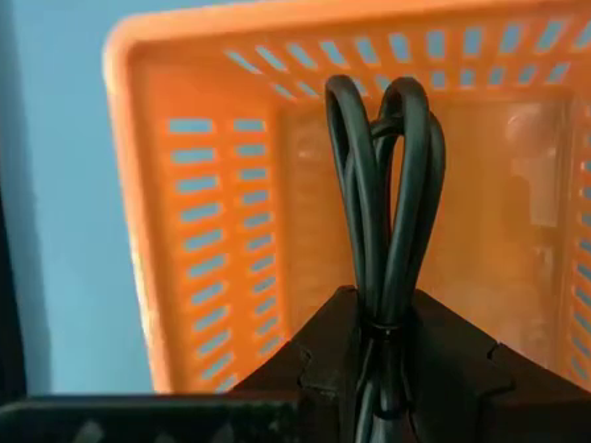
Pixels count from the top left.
Compute the depth of the slotted tray walls @ x=214, y=240 in camera coordinates. In cm, please.
11.2 centimeters.
Report the depth value at point x=44, y=264. In cm, please.
17.8 centimeters.
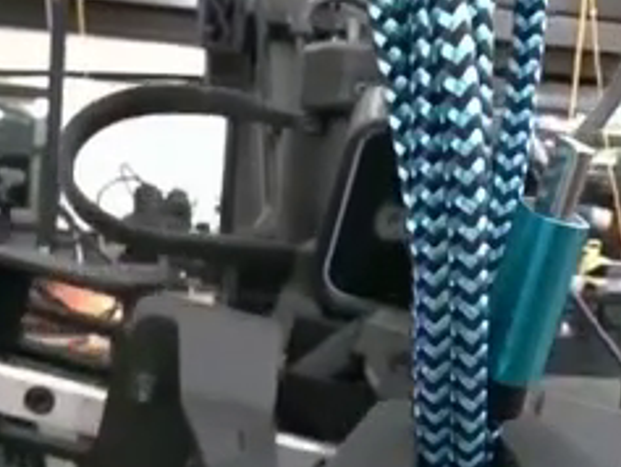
Compute the depth of point x=449, y=129 in camera coordinates. In cm, please.
8.5 centimeters.
Report the depth value at the teal plug @ x=533, y=284. In cm, please.
9.2 centimeters.
